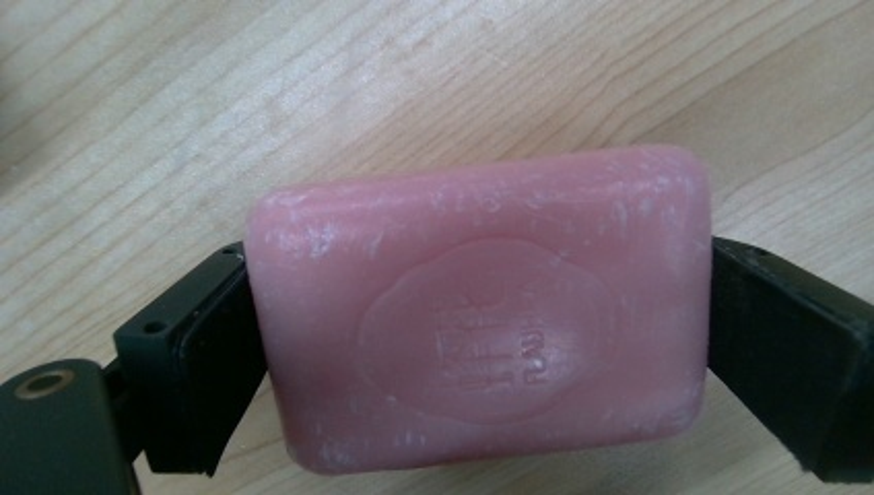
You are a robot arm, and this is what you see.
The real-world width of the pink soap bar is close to 4.3 cm.
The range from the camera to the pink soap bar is 6.3 cm.
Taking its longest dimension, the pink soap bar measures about 6.5 cm.
